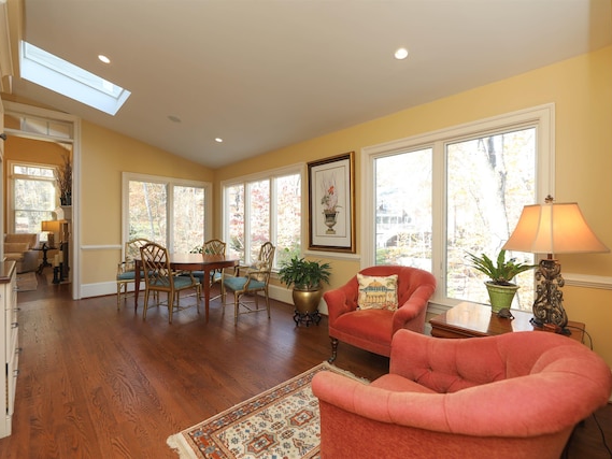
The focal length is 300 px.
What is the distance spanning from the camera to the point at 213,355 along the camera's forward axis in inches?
111

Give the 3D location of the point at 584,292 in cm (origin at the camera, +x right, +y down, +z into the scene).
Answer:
(201, 46, 222)

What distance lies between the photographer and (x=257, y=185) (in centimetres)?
533

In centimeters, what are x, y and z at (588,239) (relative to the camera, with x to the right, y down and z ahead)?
(160, 5, 174)

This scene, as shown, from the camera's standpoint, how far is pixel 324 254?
4064mm

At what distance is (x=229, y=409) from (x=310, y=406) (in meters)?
0.55

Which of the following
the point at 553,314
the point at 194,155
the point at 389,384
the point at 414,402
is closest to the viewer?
the point at 414,402

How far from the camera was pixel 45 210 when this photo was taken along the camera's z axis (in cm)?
763

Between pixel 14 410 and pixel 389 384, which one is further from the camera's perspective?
pixel 14 410

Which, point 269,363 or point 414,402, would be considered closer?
point 414,402

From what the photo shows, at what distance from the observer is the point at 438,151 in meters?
2.99

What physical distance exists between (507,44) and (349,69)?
118 cm

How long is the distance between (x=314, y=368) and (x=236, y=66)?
2.93 metres

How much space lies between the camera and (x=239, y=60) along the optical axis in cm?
278

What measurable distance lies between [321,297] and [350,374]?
4.89ft

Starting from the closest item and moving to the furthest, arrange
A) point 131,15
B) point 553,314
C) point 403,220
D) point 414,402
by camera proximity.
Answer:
1. point 414,402
2. point 553,314
3. point 131,15
4. point 403,220

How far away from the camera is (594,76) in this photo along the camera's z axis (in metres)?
2.15

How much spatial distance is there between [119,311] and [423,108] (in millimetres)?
4702

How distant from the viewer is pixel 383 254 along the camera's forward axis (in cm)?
354

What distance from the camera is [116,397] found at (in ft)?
6.87

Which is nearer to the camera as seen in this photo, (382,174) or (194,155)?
(382,174)

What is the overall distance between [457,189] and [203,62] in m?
2.79

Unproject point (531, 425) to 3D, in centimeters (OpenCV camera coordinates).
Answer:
(58, 50, 79)
